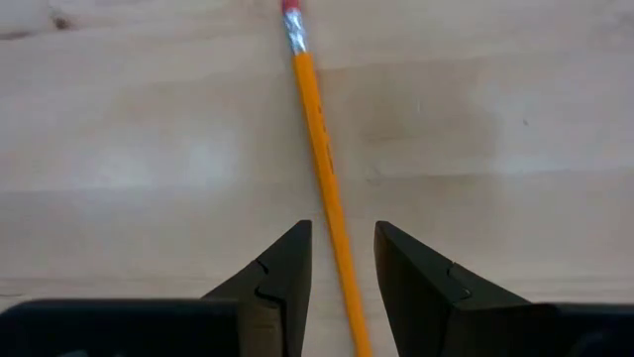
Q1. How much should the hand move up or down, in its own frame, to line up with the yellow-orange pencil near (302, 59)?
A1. up: 5.7 cm

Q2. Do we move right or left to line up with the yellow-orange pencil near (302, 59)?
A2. left

